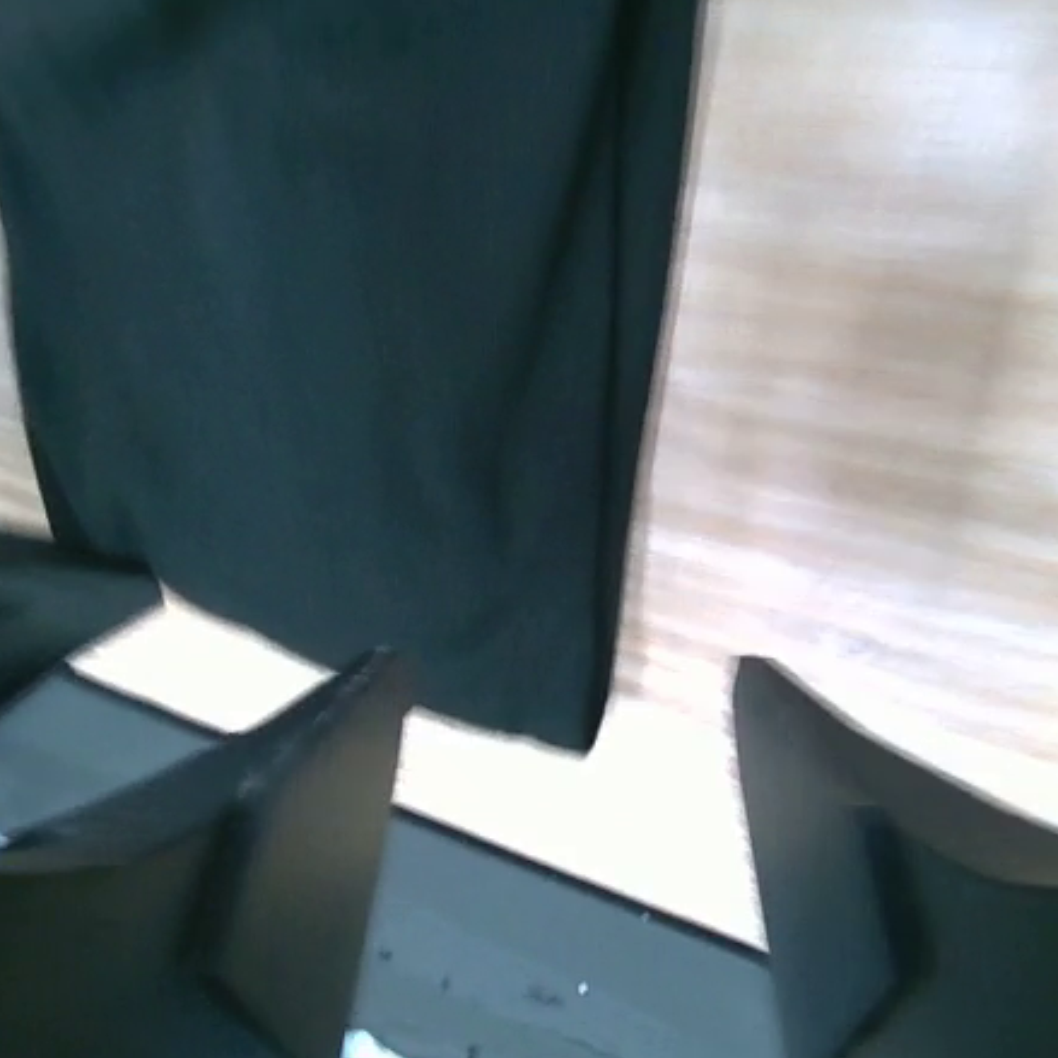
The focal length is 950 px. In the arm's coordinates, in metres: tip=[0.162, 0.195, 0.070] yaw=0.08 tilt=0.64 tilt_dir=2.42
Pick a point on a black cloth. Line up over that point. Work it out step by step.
Black cloth: pixel (338, 230)
Spot straight below the gripper: (692, 541)
Error right in the image ≈ -0.082 m
Error up in the image ≈ 0.058 m
Image right, in the arm's axes = (cos(yaw), sin(yaw)) = (cos(0.08), sin(0.08)) = (0.997, 0.080)
Image up, in the arm's axes = (-sin(yaw), cos(yaw)) = (-0.080, 0.997)
Move = error right × image right + error up × image up = -0.082 × (0.997, 0.080) + 0.058 × (-0.080, 0.997) = (-0.086, 0.051) m
Target = tip + move = (0.162, 0.195) + (-0.086, 0.051) = (0.076, 0.246) m
Distance to move = √((-0.086)² + 0.051²) = 0.100 m
Lined up before the move (within 0.02 m)? 0.100 ≥ 0.02, so no
